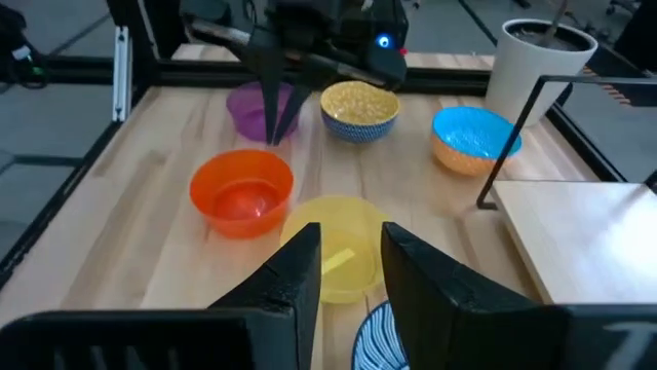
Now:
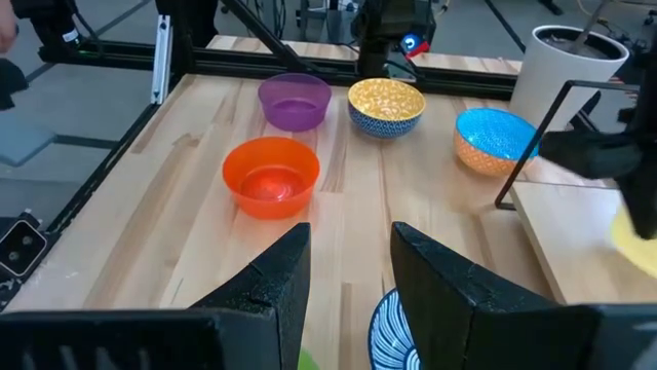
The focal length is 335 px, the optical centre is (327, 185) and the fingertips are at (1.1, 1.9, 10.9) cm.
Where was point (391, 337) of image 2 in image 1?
[377, 358]
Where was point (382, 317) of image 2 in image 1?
[366, 338]
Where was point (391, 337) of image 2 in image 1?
[377, 358]
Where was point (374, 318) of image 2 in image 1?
[357, 341]
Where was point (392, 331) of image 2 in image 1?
[378, 351]
